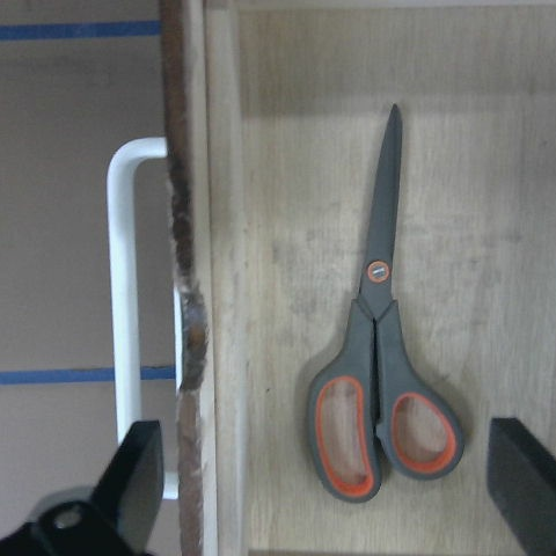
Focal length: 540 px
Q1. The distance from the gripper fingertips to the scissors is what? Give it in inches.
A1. 4.2in

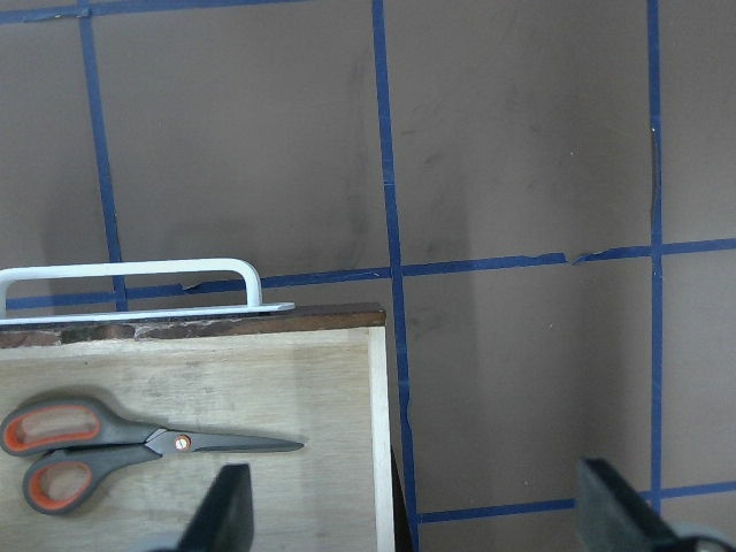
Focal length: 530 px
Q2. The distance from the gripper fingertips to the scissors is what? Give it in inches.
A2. 11.2in

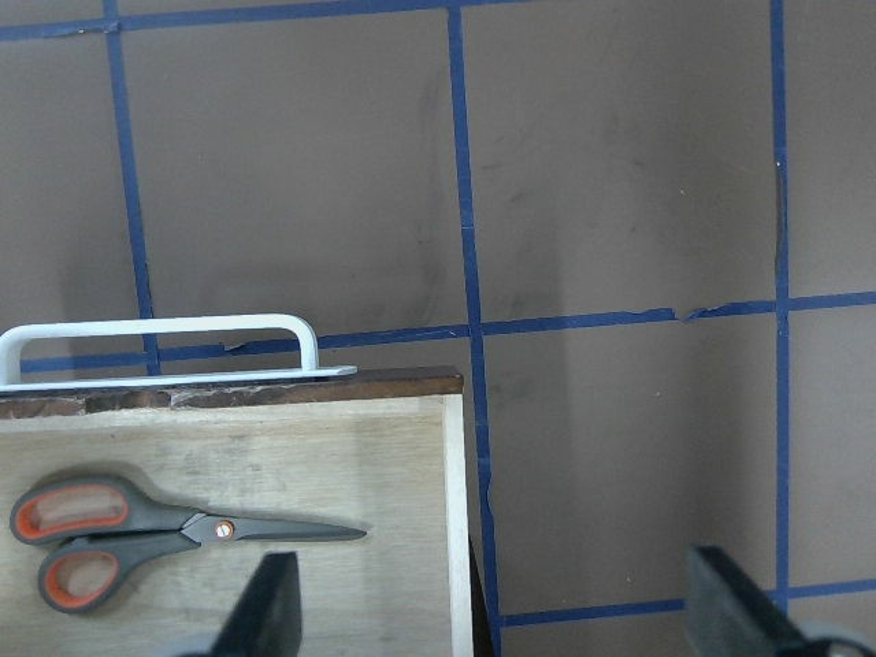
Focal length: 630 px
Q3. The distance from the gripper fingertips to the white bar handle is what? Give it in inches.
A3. 11.4in

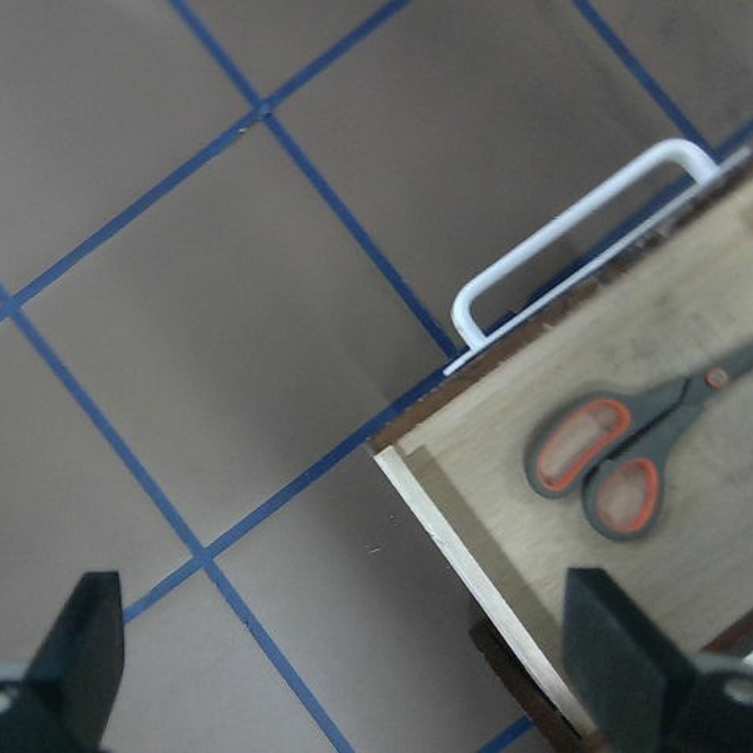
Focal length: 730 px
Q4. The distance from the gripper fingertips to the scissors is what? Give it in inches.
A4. 11.9in

